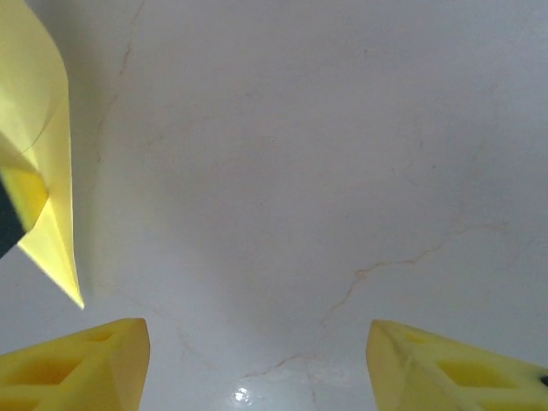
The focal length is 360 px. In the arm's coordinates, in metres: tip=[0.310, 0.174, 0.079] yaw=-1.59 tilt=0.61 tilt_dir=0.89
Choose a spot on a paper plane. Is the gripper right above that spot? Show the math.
Paper plane: at (40, 126)
Where the gripper would land: (333, 275)
Offset right in the image ≈ -0.185 m
Offset up in the image ≈ 0.071 m
Image right, in the arm's axes = (cos(yaw), sin(yaw)) = (cos(-1.59), sin(-1.59)) = (-0.019, -1.000)
Image up, in the arm's axes = (-sin(yaw), cos(yaw)) = (1.000, -0.019)
Move = offset right * image right + offset up * image up = -0.185 * (-0.019, -1.000) + 0.071 * (1.000, -0.019) = (0.075, 0.184) m
Target = tip + move = (0.310, 0.174) + (0.075, 0.184) = (0.385, 0.358) m
Distance to move = sqrt(0.075^2 + 0.184^2) = 0.199 m
Lined up (within 0.02 m)? 0.199 >= 0.02, so no
